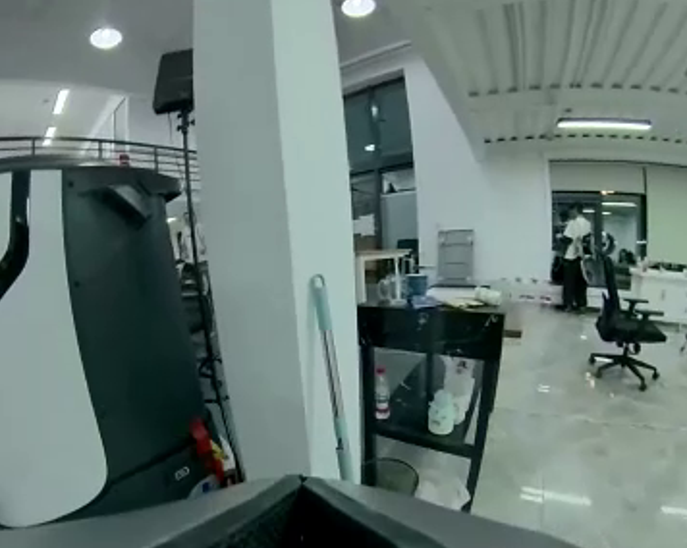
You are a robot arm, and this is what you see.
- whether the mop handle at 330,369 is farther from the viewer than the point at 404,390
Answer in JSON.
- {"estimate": false}
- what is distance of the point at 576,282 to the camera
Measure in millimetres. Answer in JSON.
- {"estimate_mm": 4198}
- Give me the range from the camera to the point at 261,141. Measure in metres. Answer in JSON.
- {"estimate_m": 0.458}
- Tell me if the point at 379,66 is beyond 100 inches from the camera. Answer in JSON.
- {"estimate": true}
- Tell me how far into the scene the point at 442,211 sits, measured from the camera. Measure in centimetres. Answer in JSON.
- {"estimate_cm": 553.7}
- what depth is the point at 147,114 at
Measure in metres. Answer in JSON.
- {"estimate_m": 5.388}
